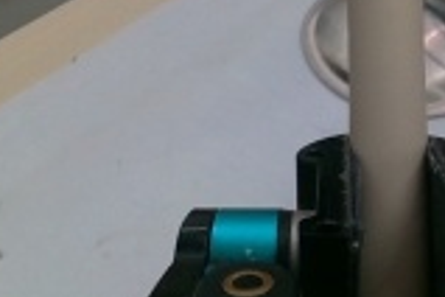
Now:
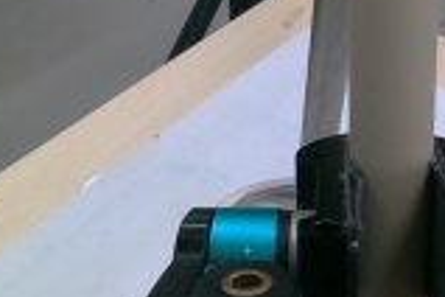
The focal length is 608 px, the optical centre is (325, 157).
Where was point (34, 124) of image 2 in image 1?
out of view
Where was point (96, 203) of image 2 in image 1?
out of view
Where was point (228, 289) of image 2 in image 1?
on the gripper
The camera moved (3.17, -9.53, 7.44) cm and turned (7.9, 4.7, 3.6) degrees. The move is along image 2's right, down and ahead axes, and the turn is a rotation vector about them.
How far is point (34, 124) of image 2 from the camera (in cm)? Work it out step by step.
Same point in image 1: out of view, so can't triangulate
Estimated depth ≈ 132.2 cm
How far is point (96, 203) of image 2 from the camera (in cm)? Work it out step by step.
Same point in image 1: out of view, so can't triangulate
Estimated depth ≈ 40.6 cm
